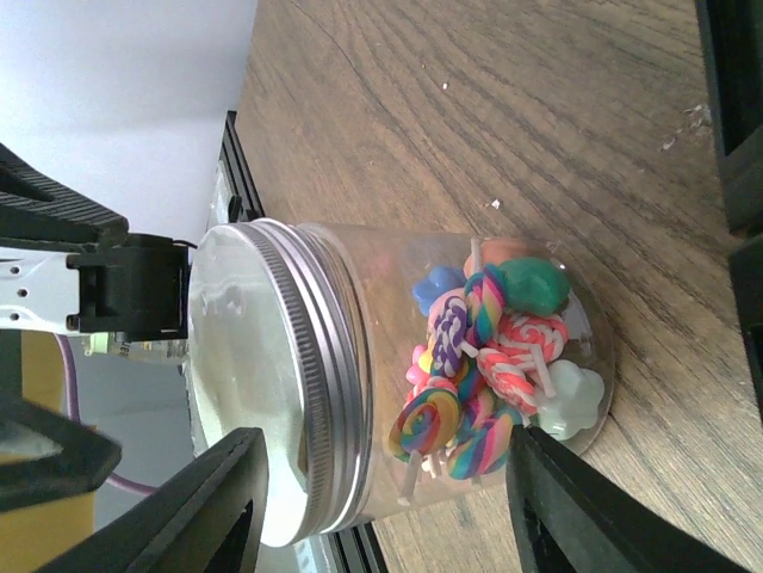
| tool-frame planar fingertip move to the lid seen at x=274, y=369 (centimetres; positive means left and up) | +2.5, +1.2 |
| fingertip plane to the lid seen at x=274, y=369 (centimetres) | 1.2 |
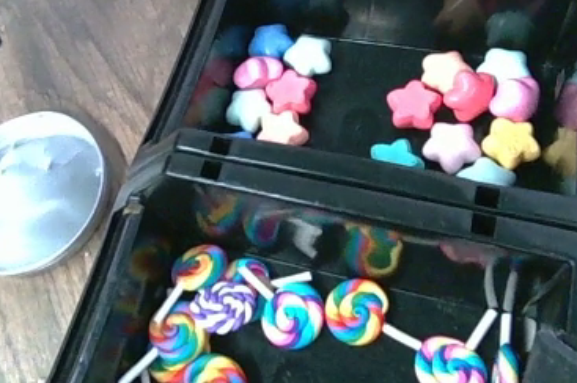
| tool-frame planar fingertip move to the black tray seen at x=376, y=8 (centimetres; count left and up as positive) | -5.9, +1.0 |
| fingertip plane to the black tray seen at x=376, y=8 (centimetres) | 22.1 |
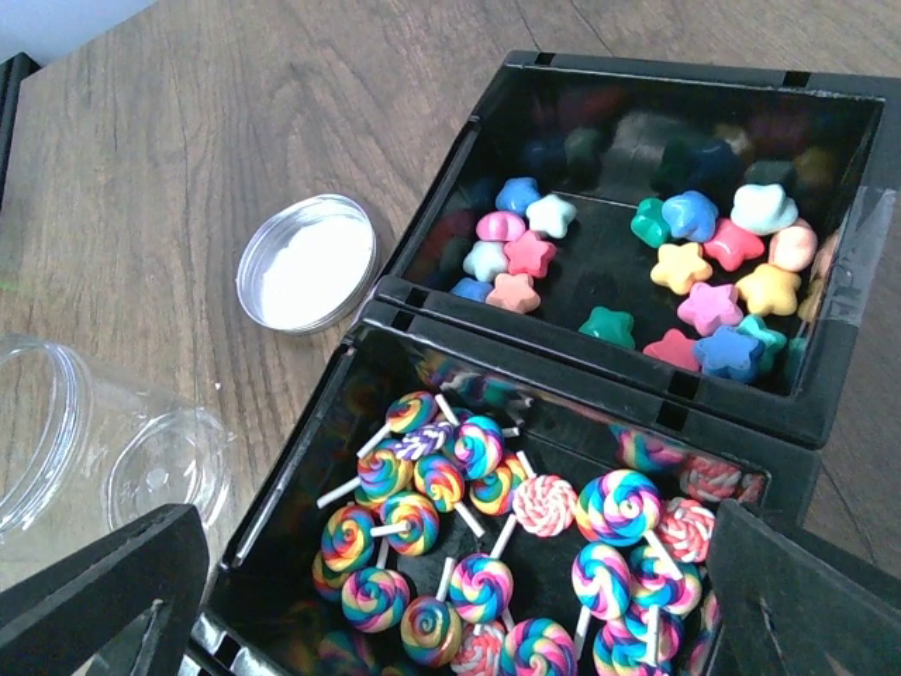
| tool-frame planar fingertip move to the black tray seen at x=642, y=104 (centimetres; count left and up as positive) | -7.0, +6.4 |
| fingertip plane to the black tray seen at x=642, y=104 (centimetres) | 15.5 |
